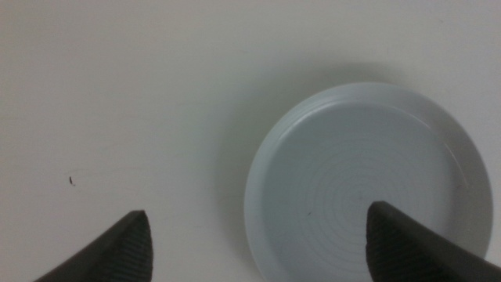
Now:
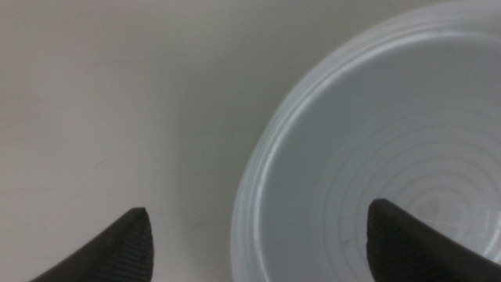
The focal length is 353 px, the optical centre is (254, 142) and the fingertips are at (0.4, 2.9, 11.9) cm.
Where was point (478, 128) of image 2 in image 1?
[383, 152]
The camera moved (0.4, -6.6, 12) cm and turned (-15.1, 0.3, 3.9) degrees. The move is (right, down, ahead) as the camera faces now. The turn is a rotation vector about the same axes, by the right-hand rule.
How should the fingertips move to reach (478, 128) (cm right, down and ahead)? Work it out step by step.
In image 1: (383, 152)
Lens distortion: small
Corrected for the turn = (383, 152) rotated by (15.1, -0.3, -3.9) degrees = (382, 48)
Disparity in x = 382 - 478 = -96 px
Pixels from centre = 382 - 254 = 128 px
Depth = (focal length * move right - pixels from centre * move ahead) / disparity = (353 * 0.4 - 128 * 12) / (-96) = (141.2 - 1536) / (-96) = -1394.8 / (-96) = 14.5 cm
Right of the camera = (x - centre x) * depth / focal length = (478 - 254) * 14.5 / 353 = 9.2 cm
Down from the camera = (y - centre y) * depth / focal length = (128 - 142) * 14.5 / 353 = -0.6 cm
Offset = (right, down, depth) - fingertips = (9.2, -0.6, 14.5) - (0.4, 2.9, 11.9) = (8.8, -3.5, 2.6) cm
Between the fingers? no
